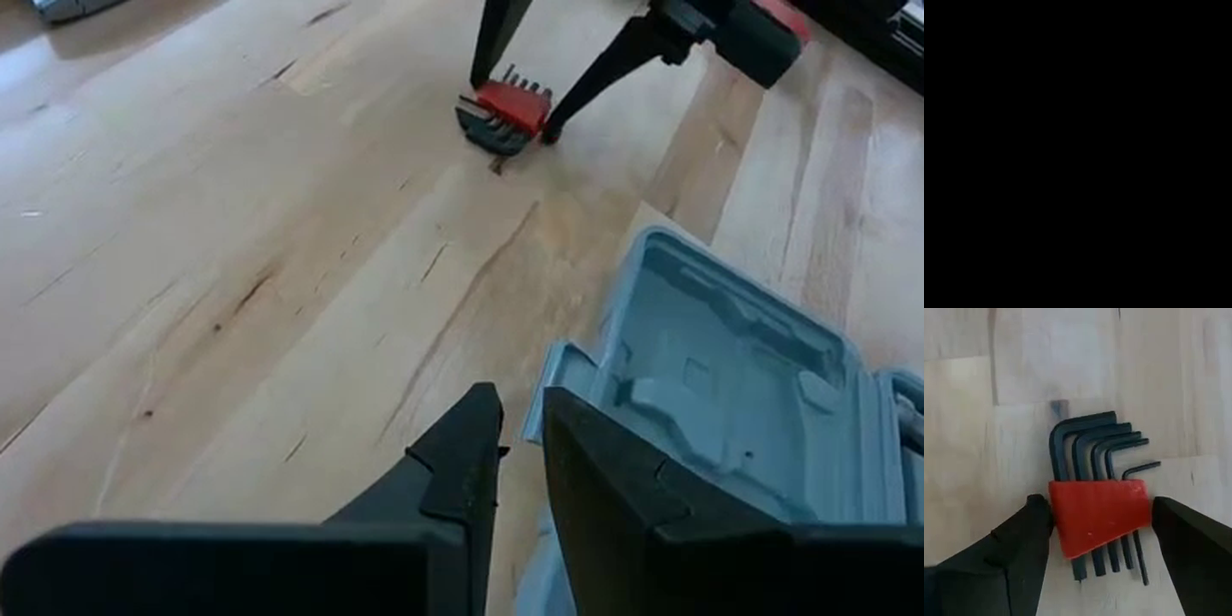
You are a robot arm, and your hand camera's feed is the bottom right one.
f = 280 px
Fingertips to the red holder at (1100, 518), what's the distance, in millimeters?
14 mm
